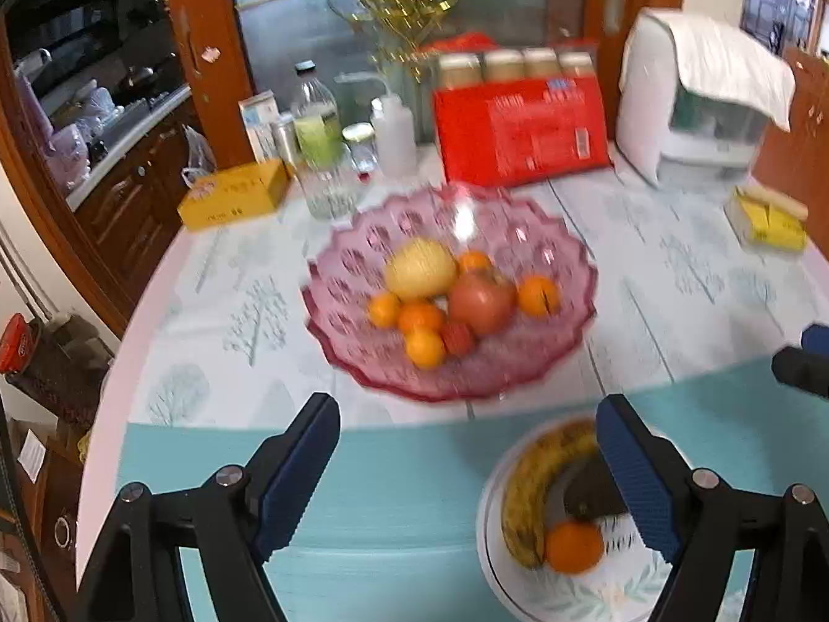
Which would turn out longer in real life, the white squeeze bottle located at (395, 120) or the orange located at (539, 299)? The white squeeze bottle.
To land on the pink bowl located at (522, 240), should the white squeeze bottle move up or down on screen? Down.
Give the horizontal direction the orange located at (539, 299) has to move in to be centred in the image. Left.
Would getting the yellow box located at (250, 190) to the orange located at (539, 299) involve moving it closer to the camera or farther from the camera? Closer.
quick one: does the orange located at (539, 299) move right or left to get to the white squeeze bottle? Left.
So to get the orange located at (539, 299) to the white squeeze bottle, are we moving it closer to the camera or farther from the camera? Farther.
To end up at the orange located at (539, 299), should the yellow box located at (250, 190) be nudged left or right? Right.
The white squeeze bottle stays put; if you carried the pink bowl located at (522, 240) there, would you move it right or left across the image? Left.
